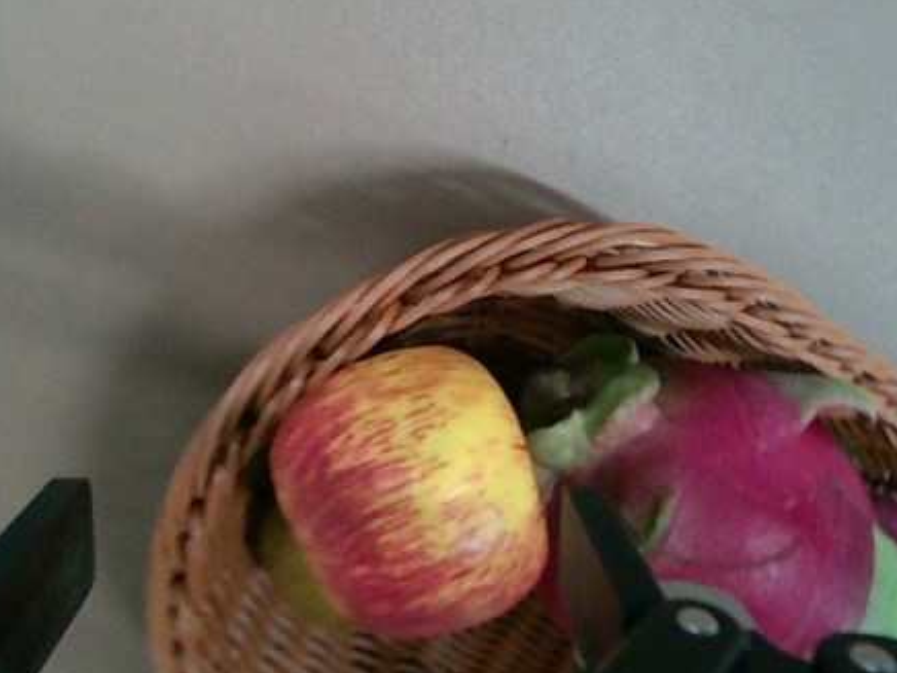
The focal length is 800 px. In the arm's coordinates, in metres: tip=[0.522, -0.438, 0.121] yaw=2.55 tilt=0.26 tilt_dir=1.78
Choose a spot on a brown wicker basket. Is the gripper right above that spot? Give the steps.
Brown wicker basket: pixel (210, 649)
Where the gripper would land: (314, 463)
Gap right in the image ≈ -0.033 m
Gap up in the image ≈ -0.089 m
Image right, in the arm's axes = (cos(yaw), sin(yaw)) = (cos(2.55), sin(2.55)) = (-0.830, 0.558)
Image up, in the arm's axes = (-sin(yaw), cos(yaw)) = (-0.558, -0.830)
Move = gap right × image right + gap up × image up = -0.033 × (-0.830, 0.558) + (-0.089) × (-0.558, -0.830) = (0.077, 0.055) m
New position = tip + move = (0.522, -0.438) + (0.077, 0.055) = (0.599, -0.383) m
Distance to move = √(0.077² + 0.055²) = 0.095 m
Lined up (within 0.02 m)? 0.095 ≥ 0.02, so no
